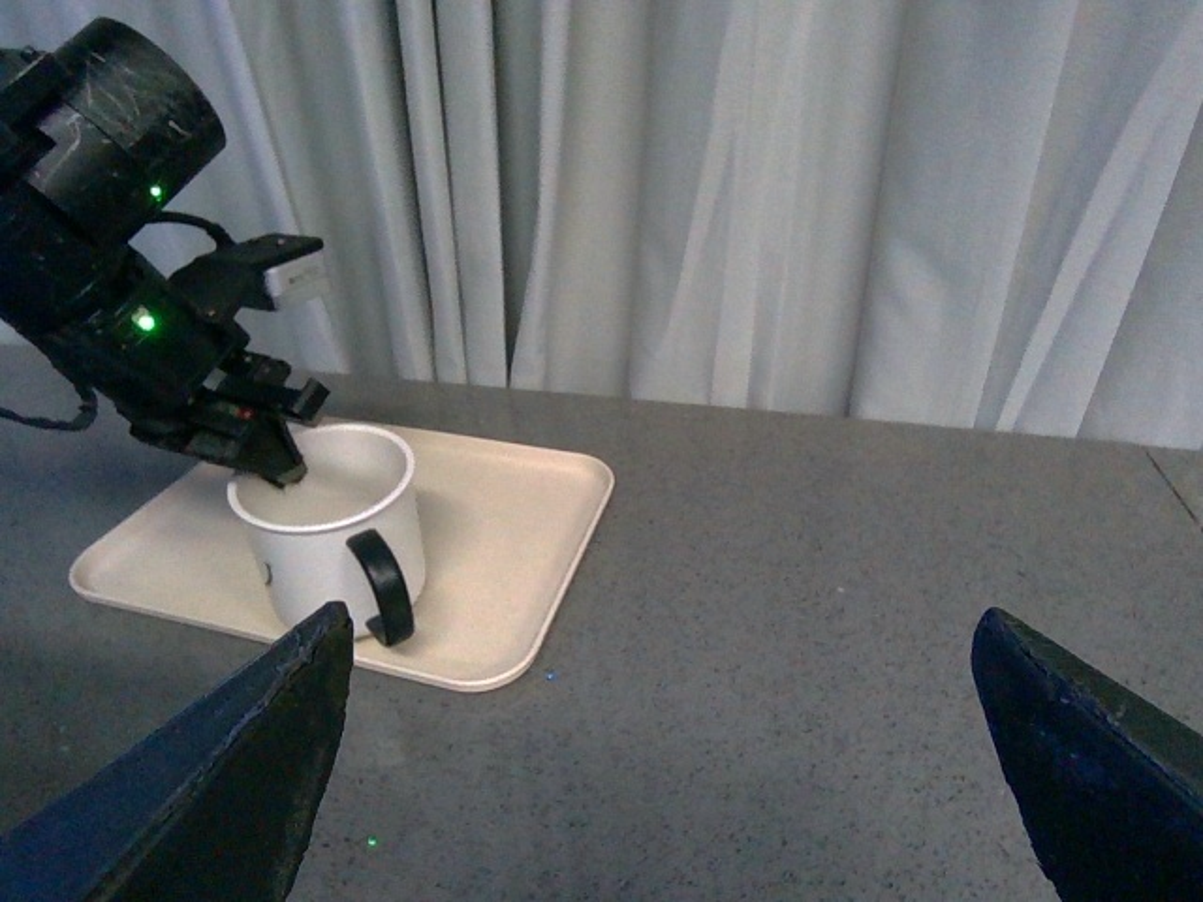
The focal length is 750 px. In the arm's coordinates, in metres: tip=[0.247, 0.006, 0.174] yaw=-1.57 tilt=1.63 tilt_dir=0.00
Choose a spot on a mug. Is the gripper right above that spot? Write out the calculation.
Mug: pixel (335, 536)
Spot straight below the gripper: below the image
Offset right in the image ~ -0.141 m
Offset up in the image ~ 0.230 m
Image right, in the arm's axes = (cos(yaw), sin(yaw)) = (cos(-1.57), sin(-1.57)) = (0.001, -1.000)
Image up, in the arm's axes = (-sin(yaw), cos(yaw)) = (1.000, 0.001)
Move = offset right * image right + offset up * image up = -0.141 * (0.001, -1.000) + 0.230 * (1.000, 0.001) = (0.230, 0.141) m
New position = tip + move = (0.247, 0.006) + (0.230, 0.141) = (0.477, 0.147) m
Distance to move = sqrt(0.230**2 + 0.141**2) = 0.270 m
Lined up (within 0.02 m)? 0.270 >= 0.02, so no
